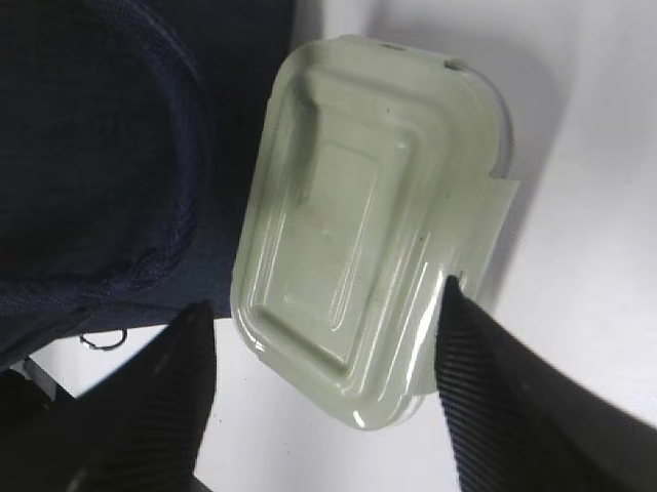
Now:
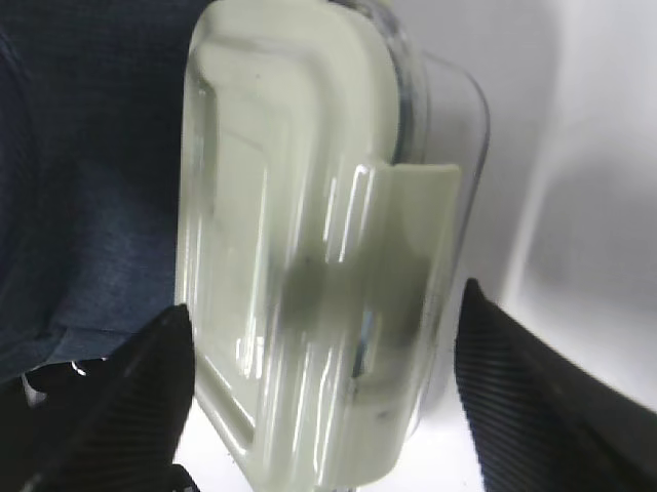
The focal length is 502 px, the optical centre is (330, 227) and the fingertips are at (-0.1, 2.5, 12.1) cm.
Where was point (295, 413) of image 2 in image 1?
[395, 343]
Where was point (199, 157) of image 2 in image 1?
[292, 159]
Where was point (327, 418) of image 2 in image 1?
[420, 343]
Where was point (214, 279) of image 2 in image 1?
[297, 254]
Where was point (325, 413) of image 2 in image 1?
[420, 340]
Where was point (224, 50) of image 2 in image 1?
[344, 83]
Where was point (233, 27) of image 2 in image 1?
[356, 69]
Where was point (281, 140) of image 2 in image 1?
[403, 156]
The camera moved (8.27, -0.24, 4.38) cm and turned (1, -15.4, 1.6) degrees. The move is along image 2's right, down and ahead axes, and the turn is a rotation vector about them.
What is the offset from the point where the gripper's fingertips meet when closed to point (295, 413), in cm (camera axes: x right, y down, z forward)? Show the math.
Match in image 1: (395, 343)
Lens distortion: small
With the camera's turn undone = (395, 343) rotated by (-1, 15.4, -1.6) degrees = (545, 358)
Shift in x = 545 - 295 = 250 px
Pixels from centre = 545 - 330 = 215 px
Depth = (focal length × move right - pixels from centre × move ahead) / shift = (502 × 8.27 - 215 × 4.38) / 250 = (4151.54 - 941.7) / 250 = 3209.84 / 250 = 12.8 cm
Right of the camera = (x - centre x) × depth / focal length = (295 - 330) × 12.8 / 502 = -0.9 cm
Down from the camera = (y - centre y) × depth / focal length = (413 - 227) × 12.8 / 502 = 4.7 cm
From the fingertips = (right, down, depth) - fingertips = (-0.9, 4.7, 12.8) - (-0.1, 2.5, 12.1) = (-0.8, 2.2, 0.7) cm
Between the fingers? no
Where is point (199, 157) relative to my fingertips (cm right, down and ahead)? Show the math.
Match in image 1: (292, 159)
Lens distortion: small
With the camera's turn undone = (292, 159) rotated by (-1, 15.4, -1.6) degrees = (426, 166)
Shift in x = 426 - 199 = 227 px
Pixels from centre = 426 - 330 = 96 px
Depth = (focal length × move right - pixels from centre × move ahead) / shift = (502 × 8.27 - 96 × 4.38) / 227 = (4151.54 - 420.48) / 227 = 3731.06 / 227 = 16.4 cm
Right of the camera = (x - centre x) × depth / focal length = (199 - 330) × 16.4 / 502 = -4.3 cm
Down from the camera = (y - centre y) × depth / focal length = (157 - 227) × 16.4 / 502 = -2.3 cm
From the fingertips = (right, down, depth) - fingertips = (-4.3, -2.3, 16.4) - (-0.1, 2.5, 12.1) = (-4.2, -4.8, 4.3) cm
Between the fingers? no
